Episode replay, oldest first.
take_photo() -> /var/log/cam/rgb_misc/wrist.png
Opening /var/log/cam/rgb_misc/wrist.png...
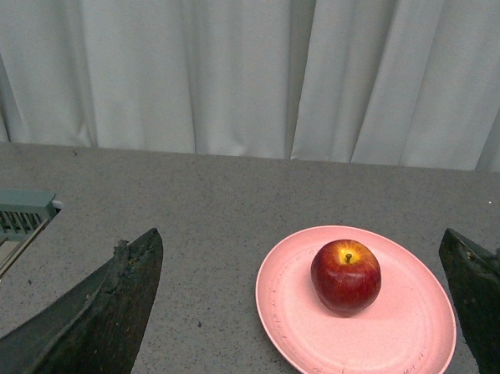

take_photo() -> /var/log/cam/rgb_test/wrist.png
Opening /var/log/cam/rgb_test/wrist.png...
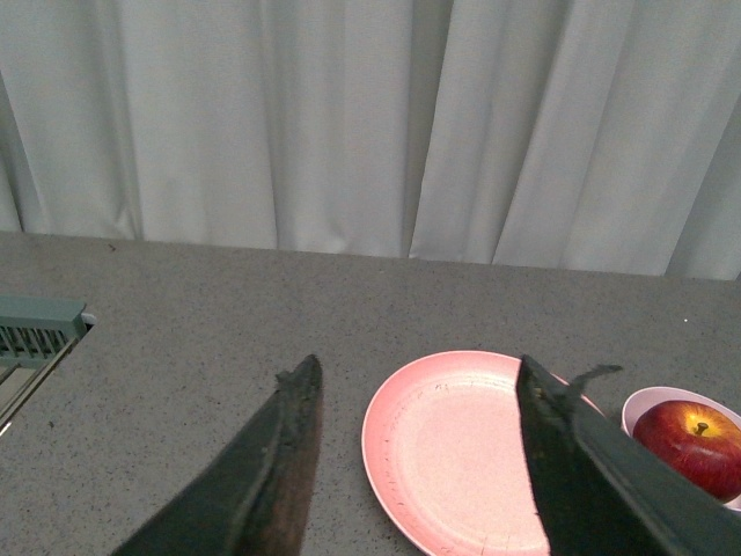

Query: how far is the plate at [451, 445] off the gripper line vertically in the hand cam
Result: down by 26.5 cm
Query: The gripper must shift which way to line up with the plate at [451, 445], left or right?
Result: right
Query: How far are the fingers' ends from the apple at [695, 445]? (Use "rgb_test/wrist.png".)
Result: 36.6 cm
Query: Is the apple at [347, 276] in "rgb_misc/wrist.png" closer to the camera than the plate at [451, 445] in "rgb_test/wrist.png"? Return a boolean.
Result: true
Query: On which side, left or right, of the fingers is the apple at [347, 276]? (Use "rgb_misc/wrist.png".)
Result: right
